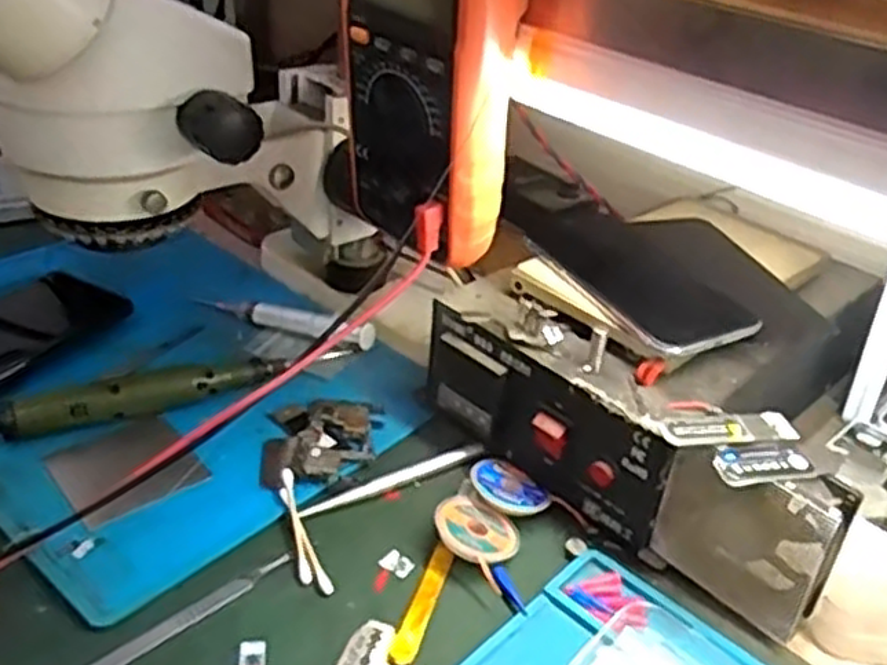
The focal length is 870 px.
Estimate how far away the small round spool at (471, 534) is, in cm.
45.5
